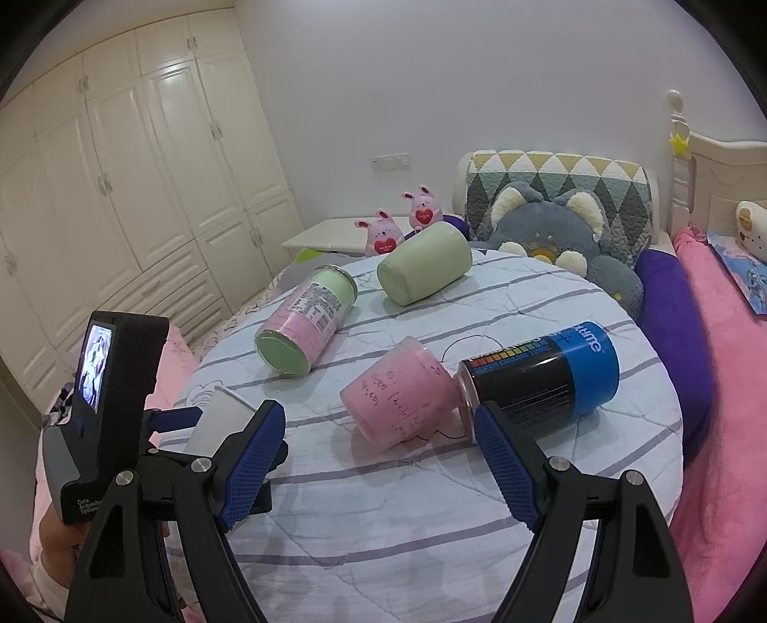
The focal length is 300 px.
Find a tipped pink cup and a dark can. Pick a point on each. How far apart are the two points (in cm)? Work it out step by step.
Tipped pink cup: pixel (398, 398), depth ≈ 18.7 cm
Dark can: pixel (542, 379), depth ≈ 15.8 cm
Offset in the image plane ≈ 8.7 cm
Depth offset = 18.7 - 15.8 = 2.9 cm
Distance = √(offset in the image plane² + depth offset²) = √(8.7² + 2.9²) = 9.2 cm
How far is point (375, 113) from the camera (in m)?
1.173
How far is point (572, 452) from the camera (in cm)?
16.0
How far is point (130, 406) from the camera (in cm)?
9.7
